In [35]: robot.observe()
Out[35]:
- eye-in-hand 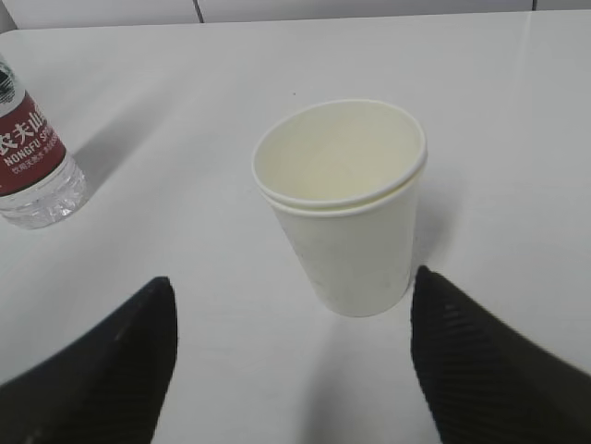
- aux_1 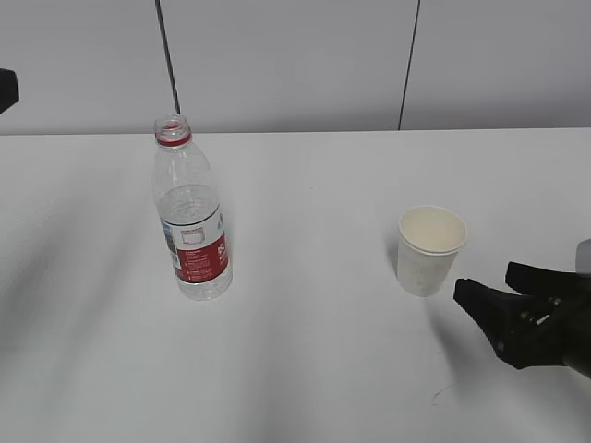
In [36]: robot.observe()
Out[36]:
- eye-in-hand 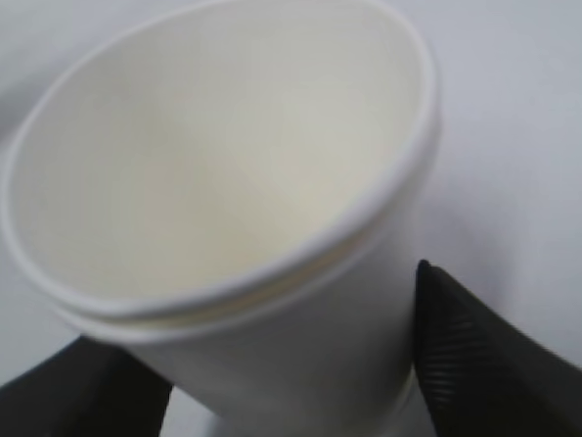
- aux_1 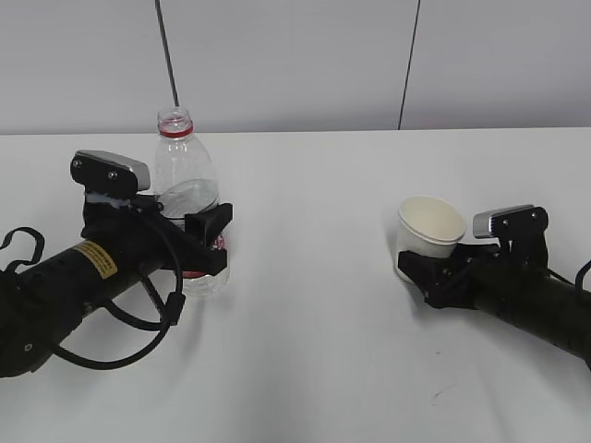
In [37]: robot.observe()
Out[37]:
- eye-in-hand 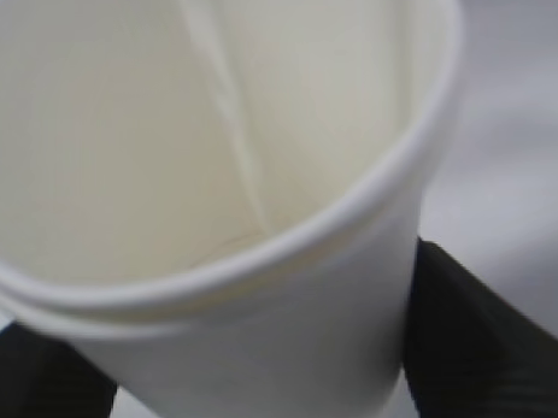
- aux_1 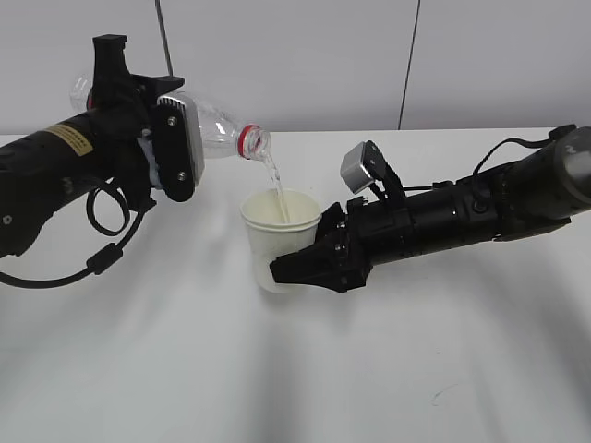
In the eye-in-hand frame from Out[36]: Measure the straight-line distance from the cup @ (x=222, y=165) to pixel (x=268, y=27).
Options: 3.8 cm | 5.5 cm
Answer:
3.8 cm
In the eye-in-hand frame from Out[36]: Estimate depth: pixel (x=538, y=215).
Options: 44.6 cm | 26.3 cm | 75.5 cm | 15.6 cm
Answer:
15.6 cm
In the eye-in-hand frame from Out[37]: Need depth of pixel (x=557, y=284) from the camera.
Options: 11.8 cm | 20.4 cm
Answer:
20.4 cm
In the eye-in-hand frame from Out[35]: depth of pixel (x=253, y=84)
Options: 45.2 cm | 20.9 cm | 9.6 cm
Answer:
45.2 cm
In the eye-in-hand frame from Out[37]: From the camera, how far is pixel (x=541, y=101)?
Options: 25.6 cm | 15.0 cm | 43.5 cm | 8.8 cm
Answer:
25.6 cm
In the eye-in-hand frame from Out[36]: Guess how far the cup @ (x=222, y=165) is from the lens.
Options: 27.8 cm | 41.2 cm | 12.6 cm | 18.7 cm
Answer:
12.6 cm
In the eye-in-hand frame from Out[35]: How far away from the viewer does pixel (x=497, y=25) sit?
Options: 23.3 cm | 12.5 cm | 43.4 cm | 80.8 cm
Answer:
43.4 cm
